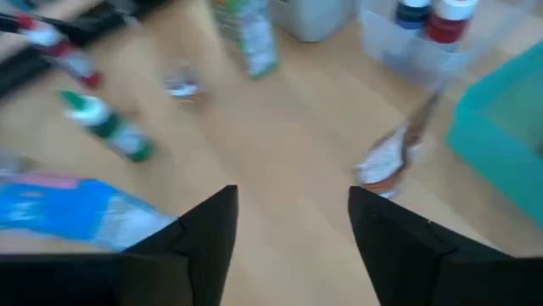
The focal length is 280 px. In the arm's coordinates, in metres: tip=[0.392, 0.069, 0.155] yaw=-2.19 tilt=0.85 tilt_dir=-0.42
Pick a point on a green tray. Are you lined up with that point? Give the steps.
Green tray: pixel (501, 137)
Going straight down, the gripper lands at: (321, 252)
Gap right in the picture ≈ 0.144 m
Gap up in the picture ≈ 0.072 m
Picture right, in the arm's axes = (cos(yaw), sin(yaw)) = (cos(-2.19), sin(-2.19)) = (-0.580, -0.814)
Picture up, in the arm's axes = (-sin(yaw), cos(yaw)) = (0.814, -0.580)
Move = gap right · picture right + gap up · picture up = 0.144 · (-0.580, -0.814) + 0.072 · (0.814, -0.580) = (-0.025, -0.159) m
Target = tip + move = (0.392, 0.069) + (-0.025, -0.159) = (0.367, -0.090) m
Length of the move = √((-0.025)² + (-0.159)²) = 0.161 m
Lined up (within 0.02 m)? 0.161 ≥ 0.02, so no
